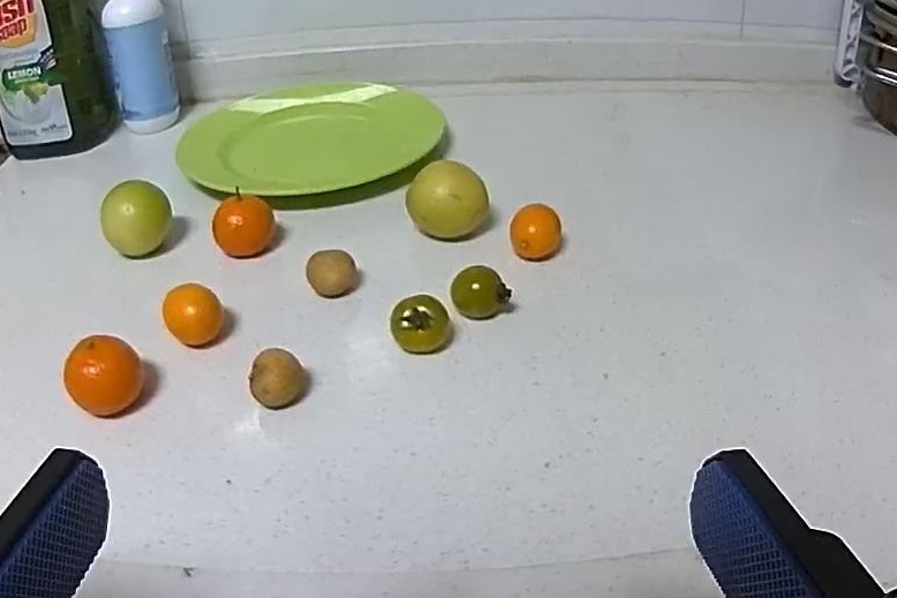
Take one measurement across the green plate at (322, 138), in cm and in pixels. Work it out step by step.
Physical span ≈ 21.8 cm
Edge pixels: (176, 158), (443, 122)
Apparent span = √((443 - 176)² + (158 - 122)²) = 269 px
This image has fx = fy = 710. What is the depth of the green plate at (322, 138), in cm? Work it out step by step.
Distance = focal length · physical span / apparent span = 710 · 21.8 / 269 = 57.5 cm
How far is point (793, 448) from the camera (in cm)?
28.5
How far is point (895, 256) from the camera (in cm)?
40.4
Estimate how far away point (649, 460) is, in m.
0.291
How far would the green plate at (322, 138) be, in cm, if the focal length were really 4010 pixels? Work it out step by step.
Distance = focal length · physical span / apparent span = 4010 · 21.8 / 269 = 325.0 cm
